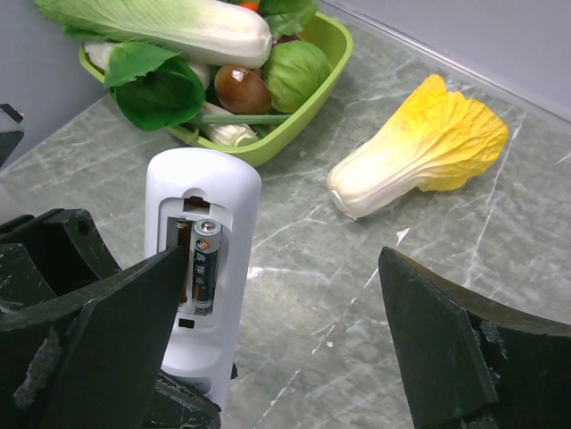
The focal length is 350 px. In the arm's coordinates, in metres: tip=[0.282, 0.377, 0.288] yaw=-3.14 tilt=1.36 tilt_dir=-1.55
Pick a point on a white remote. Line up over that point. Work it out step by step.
White remote: pixel (205, 183)
Spot straight below the gripper: (306, 344)
Offset right in the image ≈ -0.024 m
Offset up in the image ≈ 0.016 m
Image right, in the arm's axes = (cos(yaw), sin(yaw)) = (cos(-3.14), sin(-3.14)) = (-1.000, -0.002)
Image up, in the arm's axes = (-sin(yaw), cos(yaw)) = (0.002, -1.000)
Move = offset right × image right + offset up × image up = -0.024 × (-1.000, -0.002) + 0.016 × (0.002, -1.000) = (0.024, -0.016) m
Goal = tip + move = (0.282, 0.377) + (0.024, -0.016) = (0.306, 0.361) m
Distance to move = √(0.024² + (-0.016)²) = 0.029 m
Lined up before the move (within 0.02 m)? 0.029 ≥ 0.02, so no
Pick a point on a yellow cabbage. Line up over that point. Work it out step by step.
Yellow cabbage: pixel (428, 143)
Spot straight below the gripper: (306, 344)
Offset right in the image ≈ 0.145 m
Offset up in the image ≈ 0.205 m
Image right, in the arm's axes = (cos(yaw), sin(yaw)) = (cos(-3.14), sin(-3.14)) = (-1.000, -0.002)
Image up, in the arm's axes = (-sin(yaw), cos(yaw)) = (0.002, -1.000)
Move = offset right × image right + offset up × image up = 0.145 × (-1.000, -0.002) + 0.205 × (0.002, -1.000) = (-0.145, -0.205) m
Goal = tip + move = (0.282, 0.377) + (-0.145, -0.205) = (0.137, 0.172) m
Distance to move = √((-0.145)² + (-0.205)²) = 0.251 m
Lined up before the move (within 0.02 m)? 0.251 ≥ 0.02, so no
